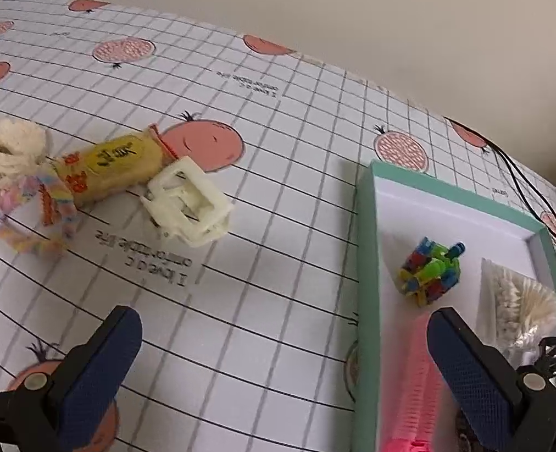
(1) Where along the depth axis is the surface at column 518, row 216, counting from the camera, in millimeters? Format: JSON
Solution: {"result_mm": 284}
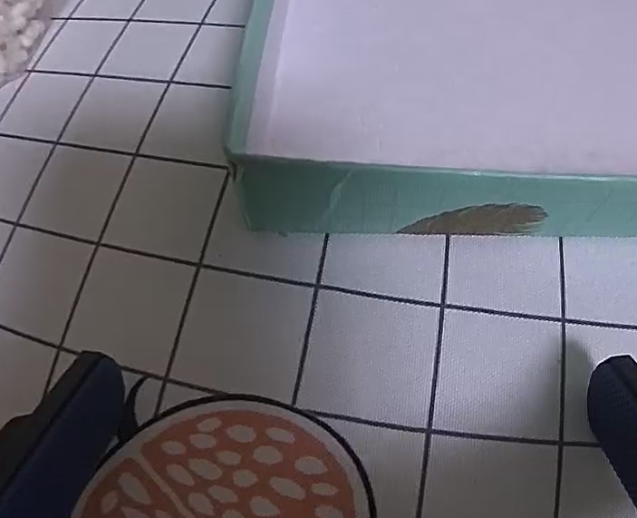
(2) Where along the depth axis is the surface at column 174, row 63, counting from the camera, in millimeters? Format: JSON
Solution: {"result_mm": 167}
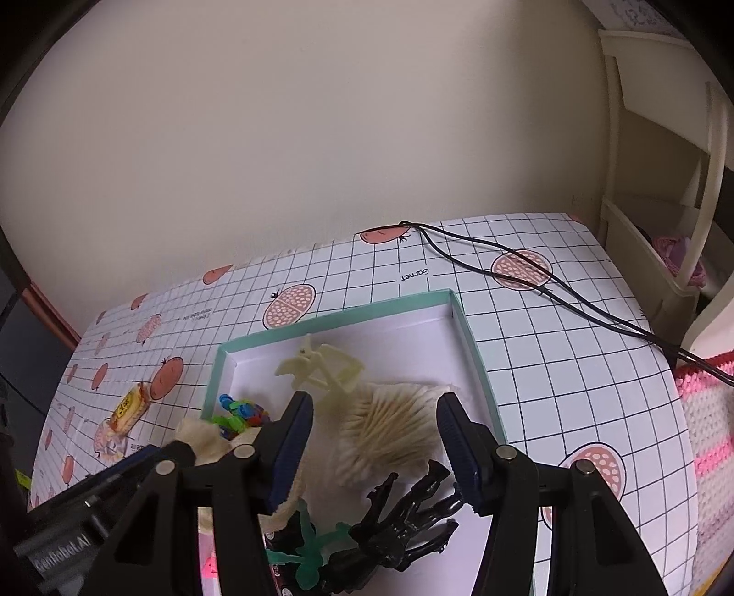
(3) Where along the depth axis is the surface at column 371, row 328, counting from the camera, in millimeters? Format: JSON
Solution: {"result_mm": 249}
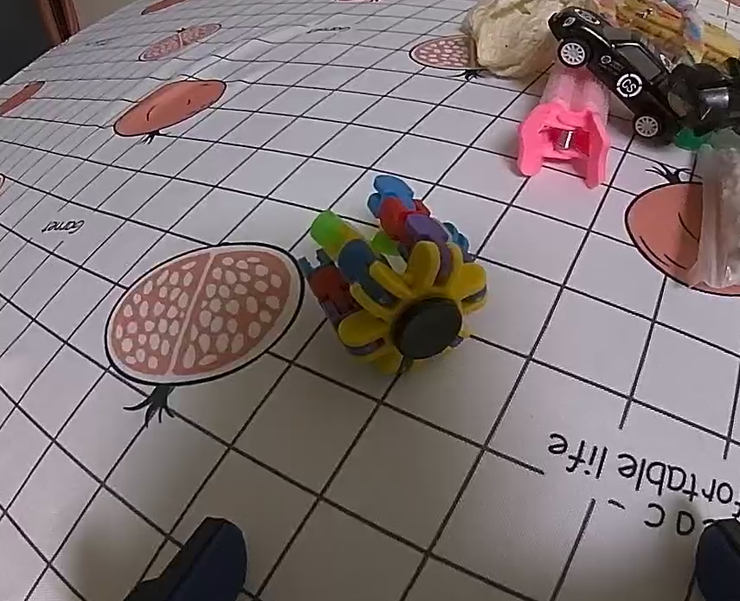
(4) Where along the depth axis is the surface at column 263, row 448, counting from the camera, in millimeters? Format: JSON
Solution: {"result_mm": 122}
